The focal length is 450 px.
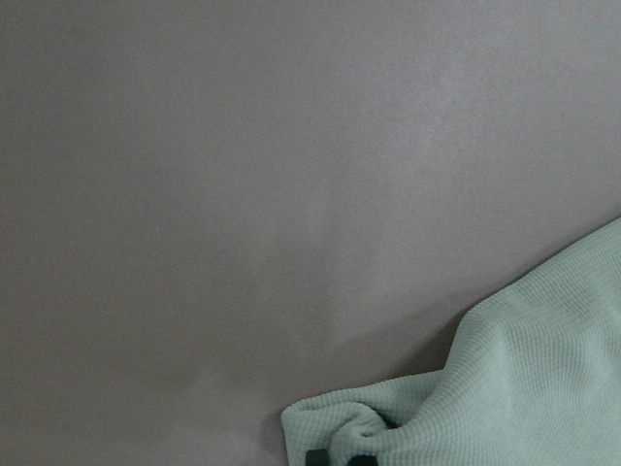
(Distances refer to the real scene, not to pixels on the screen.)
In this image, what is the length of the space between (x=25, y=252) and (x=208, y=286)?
5.8cm

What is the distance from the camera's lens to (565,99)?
0.695 ft

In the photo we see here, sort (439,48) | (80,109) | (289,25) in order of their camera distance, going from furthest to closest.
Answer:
(439,48) > (289,25) > (80,109)

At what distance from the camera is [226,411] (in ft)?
0.526

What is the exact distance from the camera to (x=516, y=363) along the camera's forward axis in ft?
0.619

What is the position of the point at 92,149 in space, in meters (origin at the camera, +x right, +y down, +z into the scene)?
(-0.072, -0.029, 0.148)

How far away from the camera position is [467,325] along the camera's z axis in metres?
0.186

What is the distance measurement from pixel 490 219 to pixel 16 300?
182 millimetres

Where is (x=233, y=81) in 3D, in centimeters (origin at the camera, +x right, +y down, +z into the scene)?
(-2.8, -5.6, 16.3)

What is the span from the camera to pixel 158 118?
155mm

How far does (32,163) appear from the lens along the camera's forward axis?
14.3 centimetres

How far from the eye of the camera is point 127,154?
5.97 inches

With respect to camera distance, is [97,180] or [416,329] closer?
[97,180]

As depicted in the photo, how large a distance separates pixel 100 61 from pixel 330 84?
8.1cm

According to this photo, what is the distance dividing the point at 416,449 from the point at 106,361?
0.110m

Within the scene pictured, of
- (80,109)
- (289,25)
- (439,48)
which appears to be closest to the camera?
(80,109)

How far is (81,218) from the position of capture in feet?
0.483

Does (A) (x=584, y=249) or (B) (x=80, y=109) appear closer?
(B) (x=80, y=109)

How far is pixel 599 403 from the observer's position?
206 mm

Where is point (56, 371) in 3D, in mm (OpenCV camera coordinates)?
(-81, 43, 144)

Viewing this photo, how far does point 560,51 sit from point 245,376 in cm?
20.3

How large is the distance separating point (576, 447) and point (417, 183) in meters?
0.141

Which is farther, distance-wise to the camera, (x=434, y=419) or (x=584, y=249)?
(x=584, y=249)
